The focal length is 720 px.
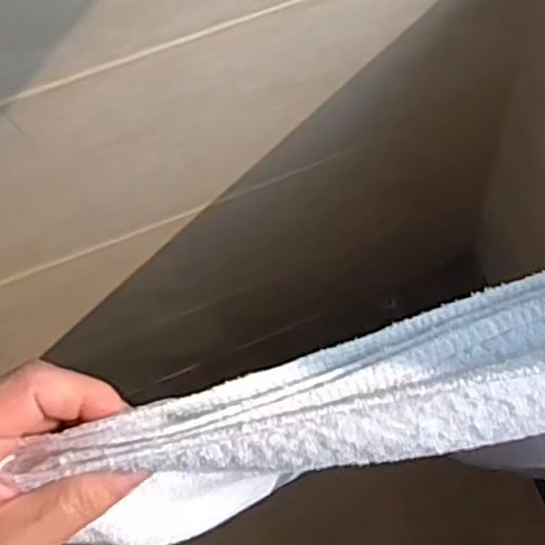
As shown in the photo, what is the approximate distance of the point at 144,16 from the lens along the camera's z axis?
79.0 cm

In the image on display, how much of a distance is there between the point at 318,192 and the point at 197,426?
128.5 centimetres

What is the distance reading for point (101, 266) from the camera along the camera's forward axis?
4.193 feet

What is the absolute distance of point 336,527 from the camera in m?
1.567

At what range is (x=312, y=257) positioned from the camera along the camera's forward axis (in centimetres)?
160.1

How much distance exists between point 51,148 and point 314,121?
0.636 m

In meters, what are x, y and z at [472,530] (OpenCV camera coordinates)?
(0.439, 0.566, 1.488)

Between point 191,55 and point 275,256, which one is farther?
point 275,256

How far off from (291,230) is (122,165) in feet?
2.020

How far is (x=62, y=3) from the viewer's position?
0.762m

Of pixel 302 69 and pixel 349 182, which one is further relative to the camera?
pixel 349 182

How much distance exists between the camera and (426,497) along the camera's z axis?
1525 millimetres

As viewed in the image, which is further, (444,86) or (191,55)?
(444,86)

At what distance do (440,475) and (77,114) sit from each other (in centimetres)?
106.2

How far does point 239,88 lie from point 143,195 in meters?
0.234

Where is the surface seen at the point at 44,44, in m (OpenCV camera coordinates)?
(-0.215, -0.220, 0.798)

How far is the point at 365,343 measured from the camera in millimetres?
287

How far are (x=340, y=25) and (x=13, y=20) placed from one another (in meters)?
0.336

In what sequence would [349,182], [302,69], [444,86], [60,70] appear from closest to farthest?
[60,70] → [302,69] → [444,86] → [349,182]

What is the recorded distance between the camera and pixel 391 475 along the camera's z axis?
1.547 meters

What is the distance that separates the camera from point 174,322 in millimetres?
1567

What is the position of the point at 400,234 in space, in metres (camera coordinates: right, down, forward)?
(0.286, -0.081, 1.577)

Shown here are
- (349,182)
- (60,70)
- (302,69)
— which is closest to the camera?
(60,70)
